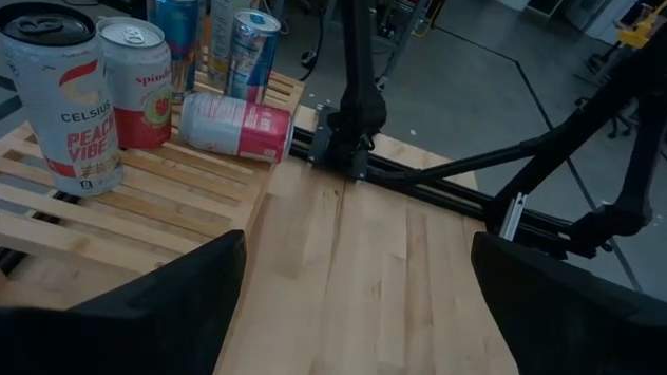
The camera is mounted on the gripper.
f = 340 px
Q1. Range to pixel x=496, y=293, in cm? Tell me briefly.
A1. Somewhere near 9.4 cm.

Q2. Out of the white can seen at x=61, y=95 and the red-and-white can seen at x=139, y=70, which is closer in? Tell me briefly.
A2. That would be the white can.

Q3. At what distance from the camera does pixel x=198, y=87 appear, in cm? Tell me briefly.
A3. Approximately 48.4 cm.

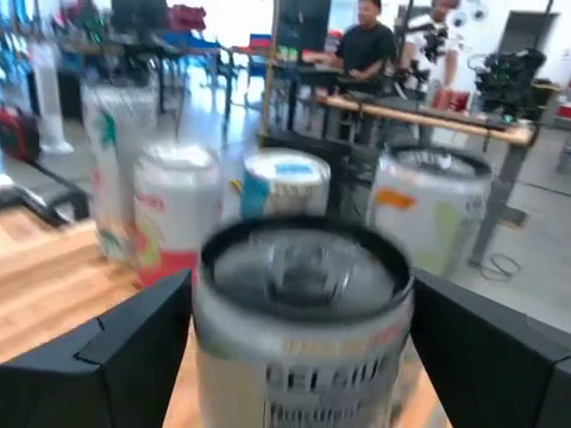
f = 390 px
Q4. Range to the can seen at x=303, y=321, in cm? Tell me briefly.
A4. Somewhere near 7.3 cm.

Q5. Out of pixel x=384, y=45 and pixel x=288, y=184, which is closer in? Tell me briefly.
A5. That would be pixel x=288, y=184.

Q6. At what distance from the camera does pixel x=453, y=171 appear, in cm? Tell me briefly.
A6. Approximately 19.5 cm.

